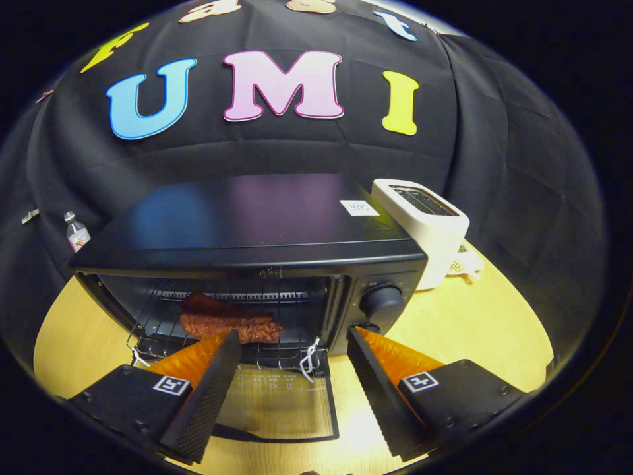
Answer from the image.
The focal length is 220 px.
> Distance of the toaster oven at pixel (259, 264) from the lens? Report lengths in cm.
12.1 centimetres
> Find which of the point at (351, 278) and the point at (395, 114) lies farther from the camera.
The point at (395, 114)
